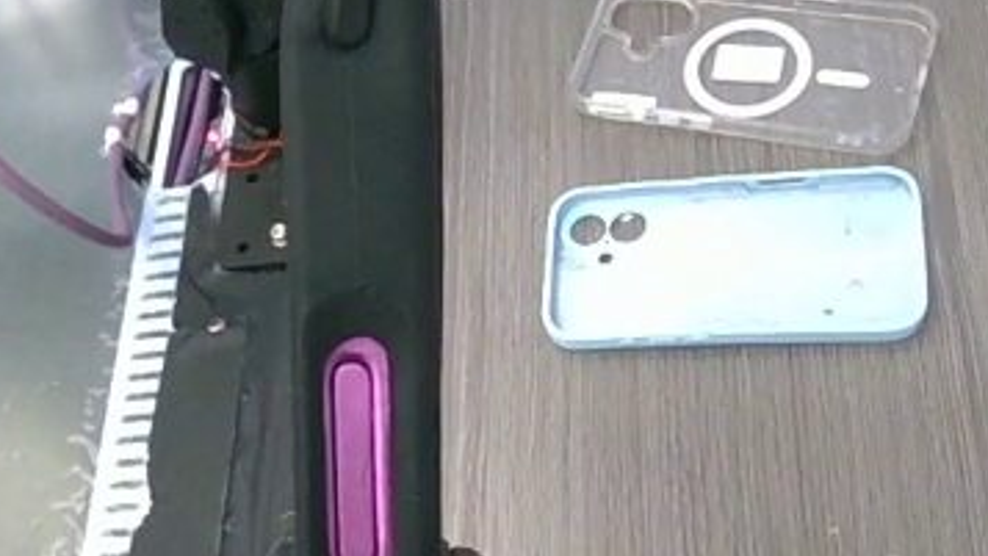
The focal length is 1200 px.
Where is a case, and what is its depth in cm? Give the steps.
Location: (792, 67)
Edges: (586, 43), (921, 83)
Apparent span = sqrt((921 - 586)**2 + (83 - 43)**2) = 337 px
Actual span ~ 15.1 cm
Depth = focal length * actual span / apparent span = 1200 * 15.1 / 337 = 53.8 cm
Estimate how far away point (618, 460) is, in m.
0.48
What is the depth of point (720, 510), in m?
0.46
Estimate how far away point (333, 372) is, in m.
0.10
